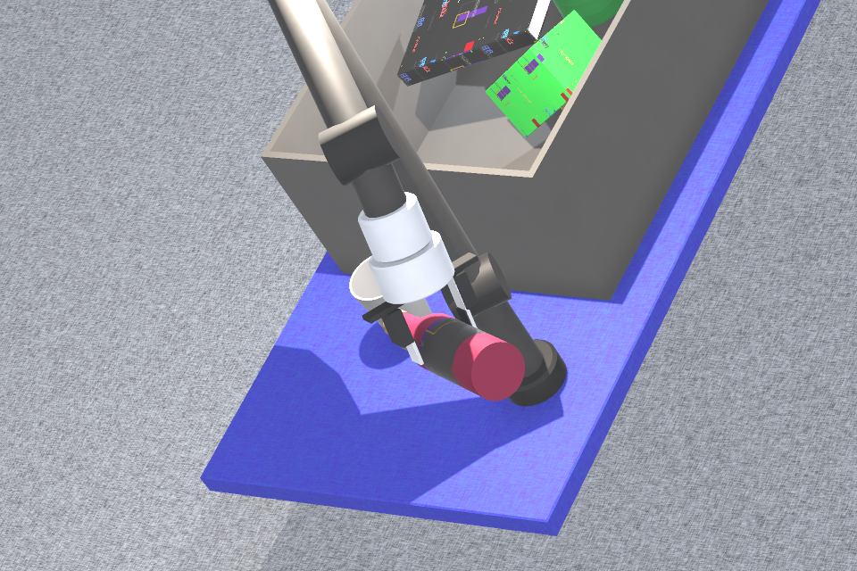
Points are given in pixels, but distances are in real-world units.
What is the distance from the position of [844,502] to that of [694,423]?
0.319 m

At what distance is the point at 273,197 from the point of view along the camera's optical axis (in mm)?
5896

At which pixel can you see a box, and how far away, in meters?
[545, 74], 4.013 meters

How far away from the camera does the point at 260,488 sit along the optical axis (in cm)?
404.5

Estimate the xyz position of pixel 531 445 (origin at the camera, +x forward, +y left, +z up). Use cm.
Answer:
(387.9, -11.7, -18.2)

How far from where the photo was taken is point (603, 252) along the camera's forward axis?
3.957 meters

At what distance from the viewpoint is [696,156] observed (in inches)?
160.29

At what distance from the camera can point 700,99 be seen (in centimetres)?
409.4

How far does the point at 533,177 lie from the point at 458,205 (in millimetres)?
151

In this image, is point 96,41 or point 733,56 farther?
point 96,41

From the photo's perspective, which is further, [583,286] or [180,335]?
[180,335]

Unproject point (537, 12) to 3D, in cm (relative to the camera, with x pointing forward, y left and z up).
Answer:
(406.4, -13.0, 32.4)

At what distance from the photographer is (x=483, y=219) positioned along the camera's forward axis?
3.959 metres

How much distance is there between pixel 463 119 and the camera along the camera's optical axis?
4303mm

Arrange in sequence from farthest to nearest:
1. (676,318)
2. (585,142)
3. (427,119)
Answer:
(676,318) → (427,119) → (585,142)

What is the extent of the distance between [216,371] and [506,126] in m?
1.516

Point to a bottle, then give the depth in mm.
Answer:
[467,355], 3381 mm

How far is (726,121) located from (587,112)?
249 mm

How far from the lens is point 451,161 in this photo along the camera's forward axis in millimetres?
4260
